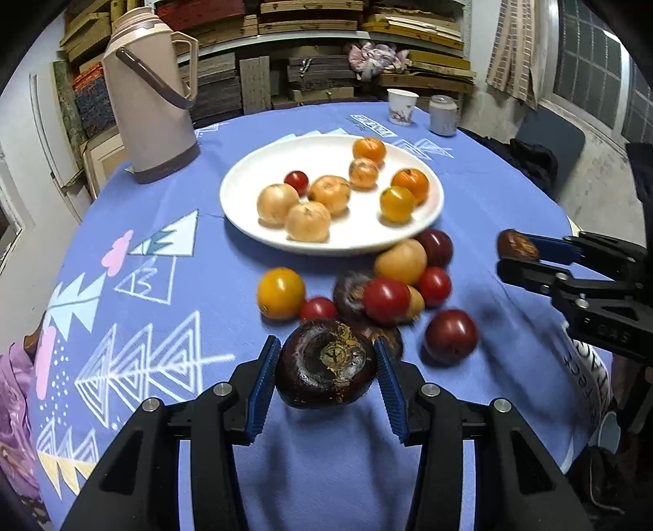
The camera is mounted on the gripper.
The range from the camera to the small jar at pixel [443, 114] is 42.4cm.
Measured from the camera, the white plate at pixel [286, 155] is 33.7cm away.
The distance from the camera to the paper cup at pixel [402, 106] is 46.1cm.
The blue tablecloth at pixel [327, 449] has a depth from the camera of 13.2cm.
Relative to the camera, the spot at [114, 258] sits at a depth of 24.7cm.
